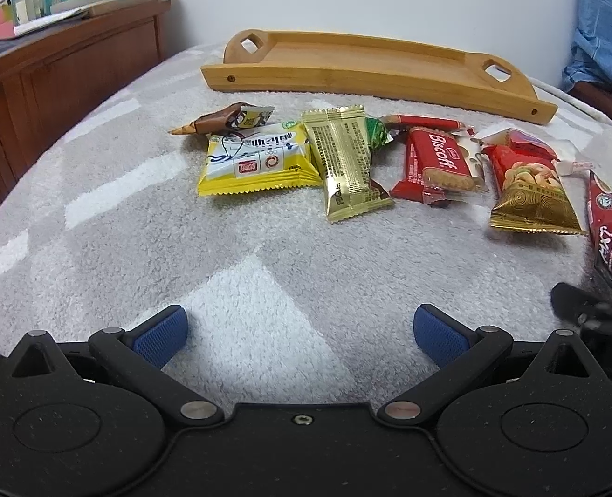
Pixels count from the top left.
**Which sits closer to the camera, the spot at (429,351) or the spot at (424,273), in this frame?**
The spot at (429,351)

**What's the range from the camera to the spot at (321,99)? A rough figure will do.**
Roughly 30 centimetres

**Depth to the spot at (440,376), please. A rough figure will do.**
Roughly 7 centimetres

**In this picture, how far from the camera is the spot at (16,313)? A rough figure will do.**
Roughly 14 centimetres

